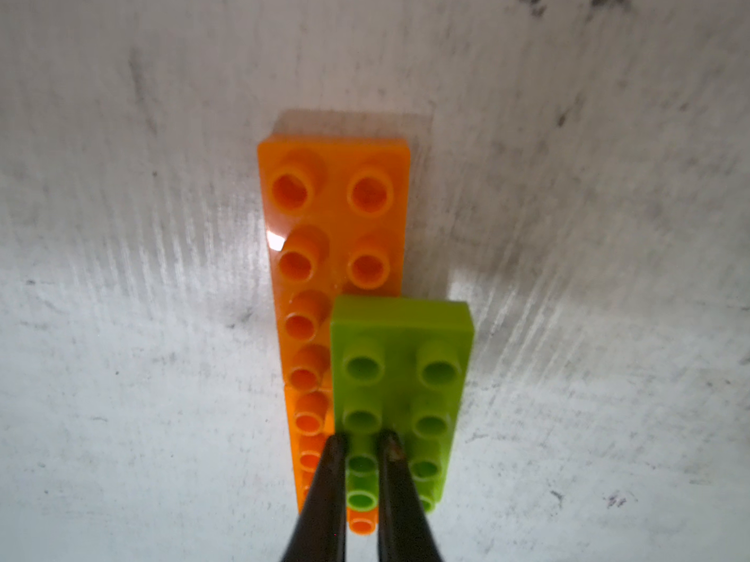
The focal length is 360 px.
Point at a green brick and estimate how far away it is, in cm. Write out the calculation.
Position in the image: (402, 363)
Edges: (333, 403), (459, 408)
Size in the image = √((459 - 333)² + (408 - 403)²) = 126 px
Physical size ≈ 3.1 cm
Distance from the camera = focal length × physical size / size in the image = 360 × 3.1 / 126 = 8.9 cm
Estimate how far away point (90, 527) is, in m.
0.155
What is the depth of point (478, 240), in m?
0.095
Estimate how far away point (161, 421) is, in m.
0.125
